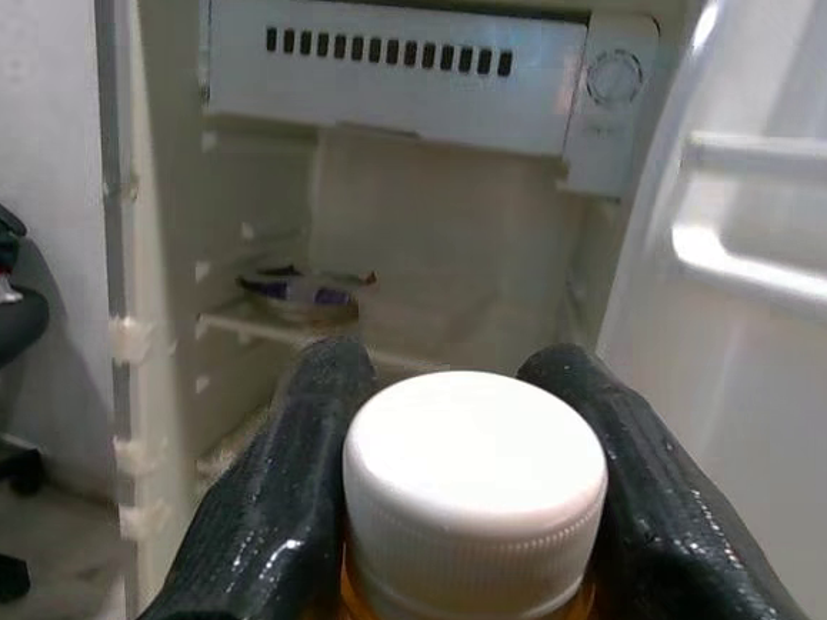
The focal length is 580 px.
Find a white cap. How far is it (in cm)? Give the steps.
Location: (476, 475)
Edge pixels: (349, 512), (600, 512)
Size in pixels = 600 - 349 = 251 px
Physical size ≈ 2.6 cm
Depth = focal length * physical size / size in pixels = 580 * 2.6 / 251 = 6.0 cm
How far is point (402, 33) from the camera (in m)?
0.461
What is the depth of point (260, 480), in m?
0.062
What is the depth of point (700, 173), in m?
0.263
